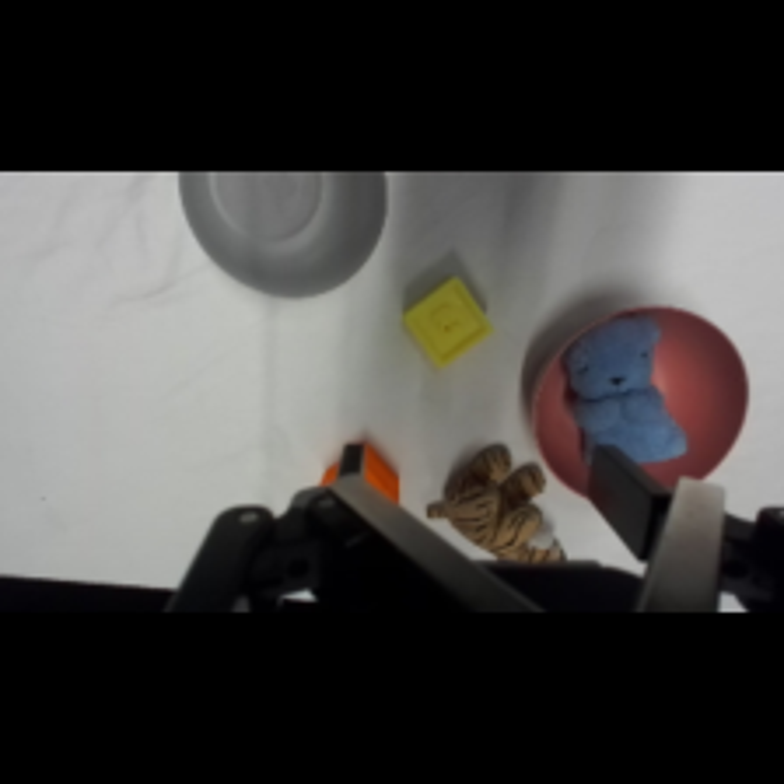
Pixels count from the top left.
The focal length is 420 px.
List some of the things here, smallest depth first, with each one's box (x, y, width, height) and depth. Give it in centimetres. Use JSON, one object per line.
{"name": "gray bowl", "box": [178, 172, 210, 126], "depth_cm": 33.0}
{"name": "yellow block", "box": [402, 280, 92, 88], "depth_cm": 35.5}
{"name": "blue teddy bear", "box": [567, 318, 119, 144], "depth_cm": 35.6}
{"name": "pink bowl", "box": [532, 308, 217, 186], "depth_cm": 39.4}
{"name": "orange block", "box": [322, 444, 77, 60], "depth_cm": 41.1}

